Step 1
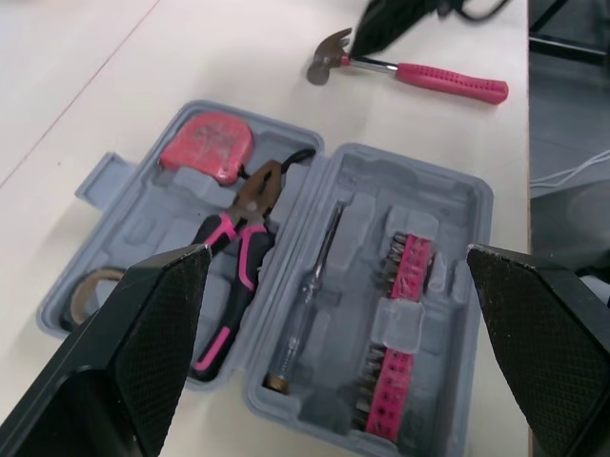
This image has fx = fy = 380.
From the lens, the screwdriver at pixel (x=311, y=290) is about 238mm away.
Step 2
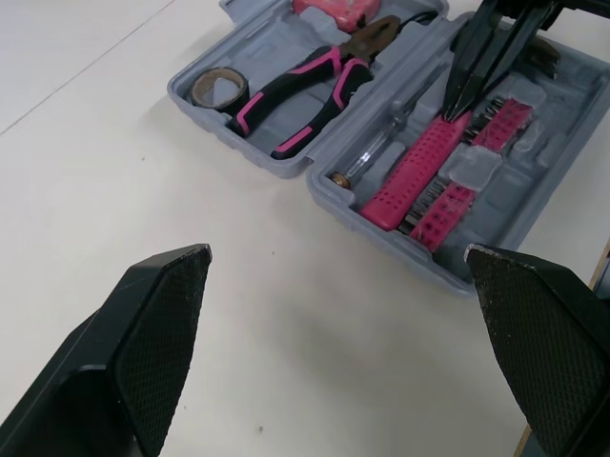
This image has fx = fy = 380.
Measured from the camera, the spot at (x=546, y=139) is 239mm away.
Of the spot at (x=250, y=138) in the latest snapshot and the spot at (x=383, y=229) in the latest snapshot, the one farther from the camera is the spot at (x=250, y=138) in the latest snapshot.
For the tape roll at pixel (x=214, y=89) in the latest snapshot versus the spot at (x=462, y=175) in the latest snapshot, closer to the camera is the spot at (x=462, y=175) in the latest snapshot.
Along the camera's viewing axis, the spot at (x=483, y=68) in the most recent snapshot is 230mm out.
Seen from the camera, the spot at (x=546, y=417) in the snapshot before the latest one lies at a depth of 70mm.
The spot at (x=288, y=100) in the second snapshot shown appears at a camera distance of 266mm.
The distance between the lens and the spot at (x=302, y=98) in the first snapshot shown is 339mm.
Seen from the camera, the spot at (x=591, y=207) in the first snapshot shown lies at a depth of 382mm.
